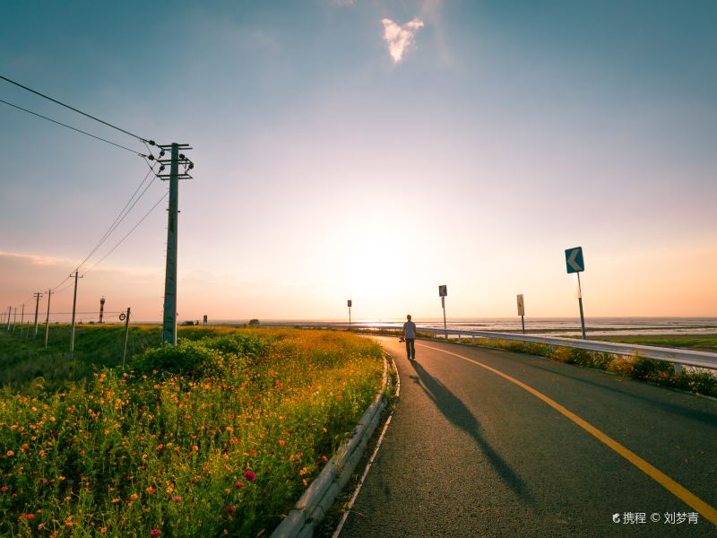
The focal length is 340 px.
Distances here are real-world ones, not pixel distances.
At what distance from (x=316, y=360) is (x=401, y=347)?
8.24 meters

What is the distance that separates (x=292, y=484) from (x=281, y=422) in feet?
5.67

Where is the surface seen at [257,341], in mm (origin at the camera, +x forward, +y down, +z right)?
(16453, 3496, -4885)

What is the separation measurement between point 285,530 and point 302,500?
46 centimetres

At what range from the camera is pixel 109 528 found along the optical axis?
3.13 meters

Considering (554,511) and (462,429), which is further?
(462,429)

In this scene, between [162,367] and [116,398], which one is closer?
[116,398]

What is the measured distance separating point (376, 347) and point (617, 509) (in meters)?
13.3

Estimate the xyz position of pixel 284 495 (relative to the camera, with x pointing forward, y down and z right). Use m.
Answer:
(3.36, 2.24, -0.73)

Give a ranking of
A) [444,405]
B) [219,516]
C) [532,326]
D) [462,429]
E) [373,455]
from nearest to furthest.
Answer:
[219,516]
[373,455]
[462,429]
[444,405]
[532,326]

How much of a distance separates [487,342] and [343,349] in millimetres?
10349

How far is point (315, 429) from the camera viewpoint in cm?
498

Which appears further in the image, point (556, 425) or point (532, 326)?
point (532, 326)

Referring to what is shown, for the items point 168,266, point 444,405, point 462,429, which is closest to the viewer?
point 462,429

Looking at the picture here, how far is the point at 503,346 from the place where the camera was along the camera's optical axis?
1825 centimetres

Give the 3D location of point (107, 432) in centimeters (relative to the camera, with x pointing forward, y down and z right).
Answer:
(475, 229, -352)

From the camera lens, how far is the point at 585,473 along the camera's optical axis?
391 cm

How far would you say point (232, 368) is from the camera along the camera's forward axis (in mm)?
11039

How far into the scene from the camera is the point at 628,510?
317 centimetres

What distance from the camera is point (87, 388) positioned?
28.5 ft

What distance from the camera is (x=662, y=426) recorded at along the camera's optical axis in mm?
5297

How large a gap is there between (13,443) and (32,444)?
23cm

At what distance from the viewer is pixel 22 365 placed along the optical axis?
23875mm
